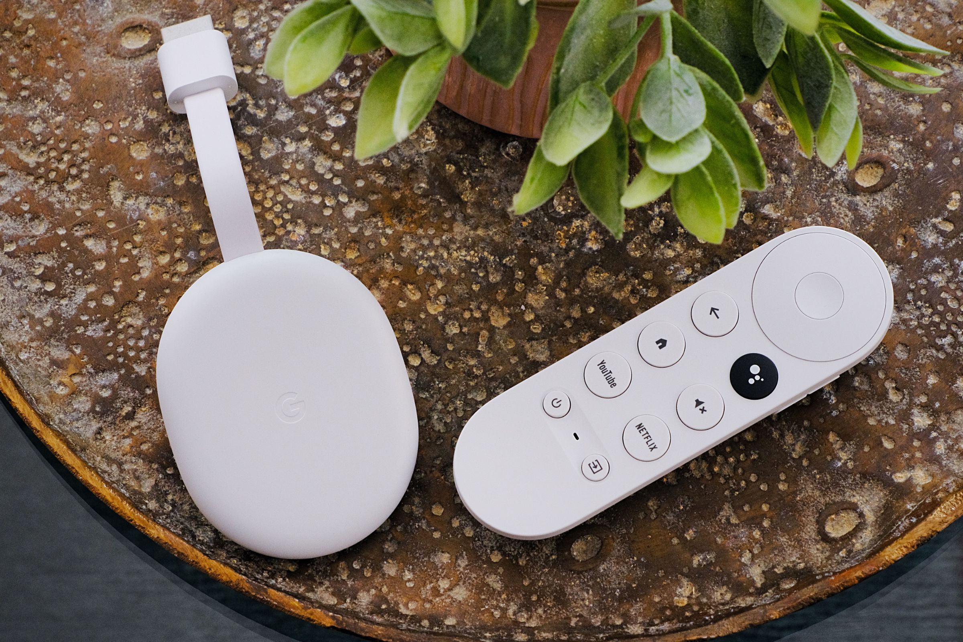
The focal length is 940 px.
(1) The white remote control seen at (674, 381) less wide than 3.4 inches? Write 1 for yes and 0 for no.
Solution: 1
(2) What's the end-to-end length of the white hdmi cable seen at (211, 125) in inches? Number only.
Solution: 2.3
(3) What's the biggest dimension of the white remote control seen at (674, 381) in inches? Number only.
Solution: 4.7
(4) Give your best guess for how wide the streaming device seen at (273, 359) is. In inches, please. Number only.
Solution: 2.3
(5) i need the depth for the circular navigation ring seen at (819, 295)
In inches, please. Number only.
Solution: 9.2
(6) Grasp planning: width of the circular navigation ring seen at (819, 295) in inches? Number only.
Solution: 1.3
